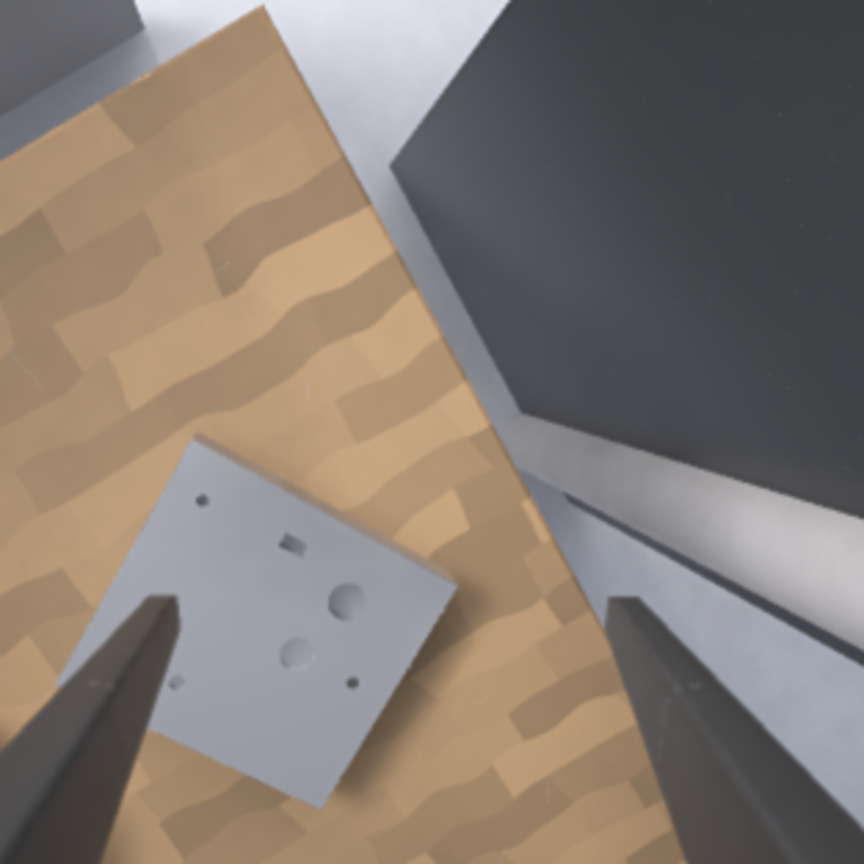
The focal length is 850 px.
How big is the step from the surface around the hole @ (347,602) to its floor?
1.0 centimetres.
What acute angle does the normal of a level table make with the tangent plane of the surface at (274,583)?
90°.
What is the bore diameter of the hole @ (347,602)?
1.6 centimetres.
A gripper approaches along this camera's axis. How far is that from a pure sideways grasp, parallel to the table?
77°.
